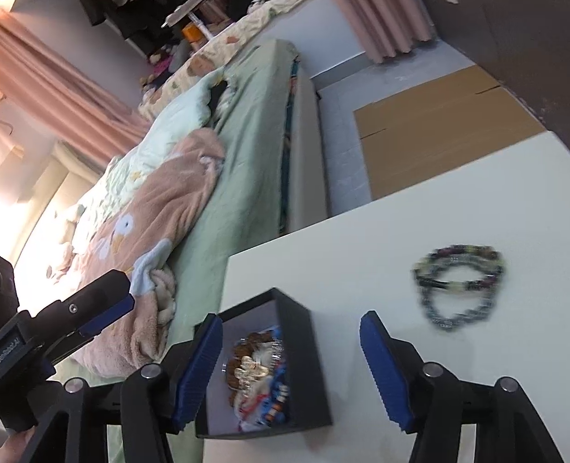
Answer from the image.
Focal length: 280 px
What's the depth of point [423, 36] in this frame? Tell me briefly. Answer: Close to 113.3 cm.
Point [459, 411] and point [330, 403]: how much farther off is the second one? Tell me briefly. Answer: It's 15.0 cm farther away.
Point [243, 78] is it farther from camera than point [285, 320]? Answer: yes
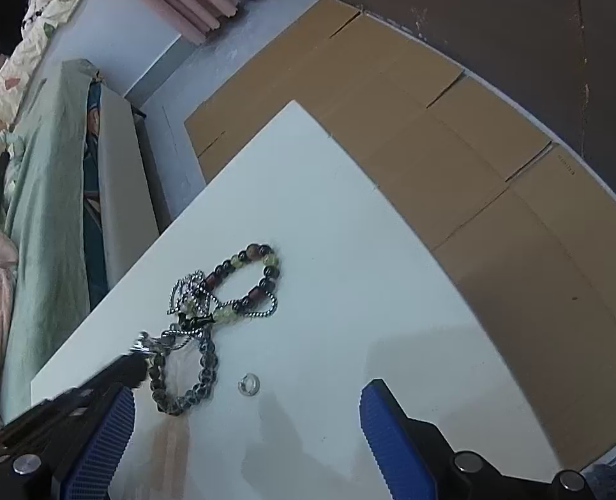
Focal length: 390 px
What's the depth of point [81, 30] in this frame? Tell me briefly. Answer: Close to 124.9 cm.
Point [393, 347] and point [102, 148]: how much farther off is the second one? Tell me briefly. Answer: It's 82.3 cm farther away.
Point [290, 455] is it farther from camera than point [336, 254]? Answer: no
